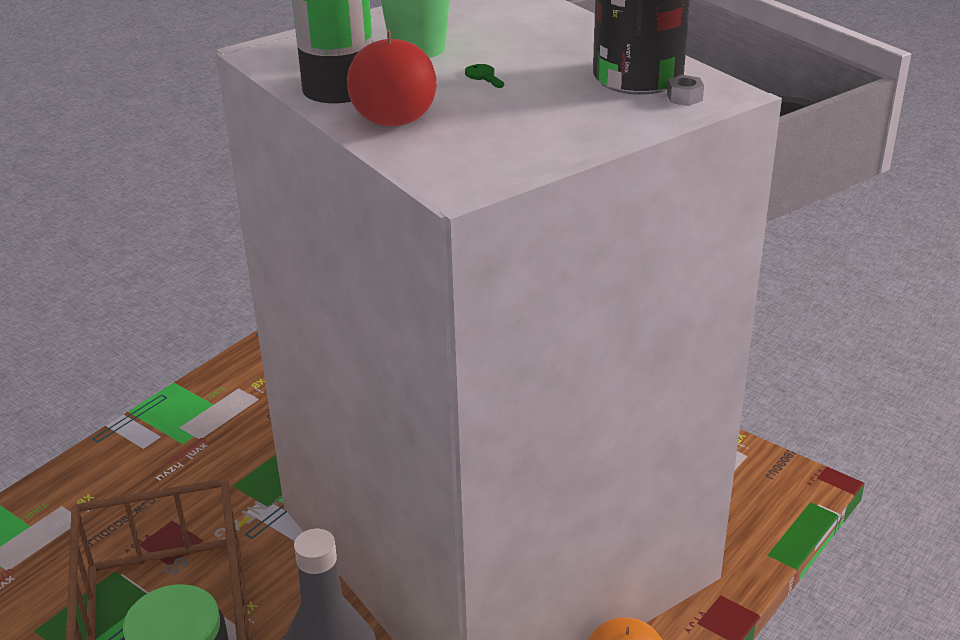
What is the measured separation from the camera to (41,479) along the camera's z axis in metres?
1.435

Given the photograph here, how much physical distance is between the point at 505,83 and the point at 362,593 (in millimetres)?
548

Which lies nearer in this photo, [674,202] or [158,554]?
[674,202]

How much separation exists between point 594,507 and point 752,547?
307mm

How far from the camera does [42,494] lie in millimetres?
1414

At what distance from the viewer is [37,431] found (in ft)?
9.344

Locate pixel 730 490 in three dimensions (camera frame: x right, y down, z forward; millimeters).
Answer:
(245, 167, 1216)

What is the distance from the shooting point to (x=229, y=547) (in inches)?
47.55

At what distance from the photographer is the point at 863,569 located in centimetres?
244.5

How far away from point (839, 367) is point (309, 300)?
214.4cm

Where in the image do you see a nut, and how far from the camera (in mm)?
(685, 90), 967 mm

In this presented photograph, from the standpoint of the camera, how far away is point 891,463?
2.698 m

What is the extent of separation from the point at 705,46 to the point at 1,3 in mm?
4558

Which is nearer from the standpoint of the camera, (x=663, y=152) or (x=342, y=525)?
(x=663, y=152)

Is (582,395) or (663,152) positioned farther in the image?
(582,395)

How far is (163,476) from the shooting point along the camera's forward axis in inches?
56.49

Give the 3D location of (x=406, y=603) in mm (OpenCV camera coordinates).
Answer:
(-69, 265, 1161)

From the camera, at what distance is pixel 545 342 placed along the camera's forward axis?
95.1 centimetres
